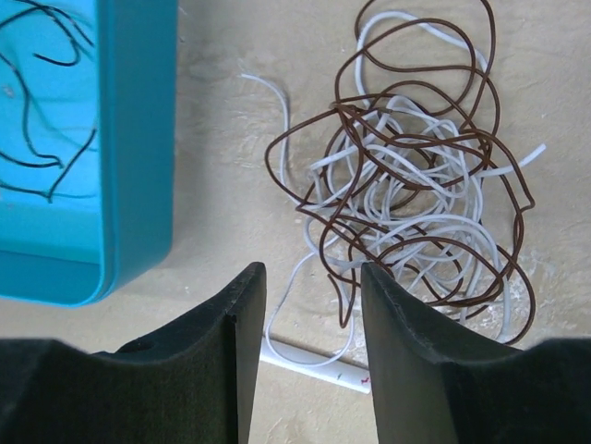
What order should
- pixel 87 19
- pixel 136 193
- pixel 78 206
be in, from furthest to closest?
pixel 78 206 → pixel 87 19 → pixel 136 193

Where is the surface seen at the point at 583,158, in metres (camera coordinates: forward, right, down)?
(0.188, 0.141, -0.031)

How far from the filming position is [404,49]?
19.2 centimetres

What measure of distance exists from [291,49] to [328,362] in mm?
167

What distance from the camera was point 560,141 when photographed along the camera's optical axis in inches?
7.42

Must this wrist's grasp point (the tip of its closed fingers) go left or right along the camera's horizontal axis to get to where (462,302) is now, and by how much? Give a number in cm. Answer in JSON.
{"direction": "right", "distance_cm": 7.8}

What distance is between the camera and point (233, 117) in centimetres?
21.2

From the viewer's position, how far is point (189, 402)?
0.059 meters

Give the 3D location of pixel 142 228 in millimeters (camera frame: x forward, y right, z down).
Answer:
(198, -74, 3)

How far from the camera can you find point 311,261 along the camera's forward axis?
0.725ft

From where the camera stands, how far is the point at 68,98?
22.1 cm

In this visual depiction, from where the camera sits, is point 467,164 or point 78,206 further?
point 78,206

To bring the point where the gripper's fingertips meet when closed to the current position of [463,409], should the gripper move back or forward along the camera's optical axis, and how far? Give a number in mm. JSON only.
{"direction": "back", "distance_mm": 99}

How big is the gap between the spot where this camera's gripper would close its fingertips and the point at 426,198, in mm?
86

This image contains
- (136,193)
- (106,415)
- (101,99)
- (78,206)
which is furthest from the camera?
(78,206)

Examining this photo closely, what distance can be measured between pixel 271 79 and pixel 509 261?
154 millimetres

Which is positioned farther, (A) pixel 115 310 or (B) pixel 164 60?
(A) pixel 115 310

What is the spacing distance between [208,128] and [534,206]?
0.173 meters

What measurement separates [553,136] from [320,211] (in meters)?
0.121

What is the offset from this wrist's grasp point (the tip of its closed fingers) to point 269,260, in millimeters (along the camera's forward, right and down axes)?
(76, -21, 4)

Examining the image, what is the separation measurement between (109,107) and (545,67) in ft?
0.641

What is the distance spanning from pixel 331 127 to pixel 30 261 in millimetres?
187

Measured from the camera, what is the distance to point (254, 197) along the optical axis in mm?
219

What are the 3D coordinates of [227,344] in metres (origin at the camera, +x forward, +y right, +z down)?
(0.082, -0.014, 0.025)

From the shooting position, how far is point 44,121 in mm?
226

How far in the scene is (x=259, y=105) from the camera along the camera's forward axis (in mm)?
208

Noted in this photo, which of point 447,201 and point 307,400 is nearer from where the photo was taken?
point 447,201
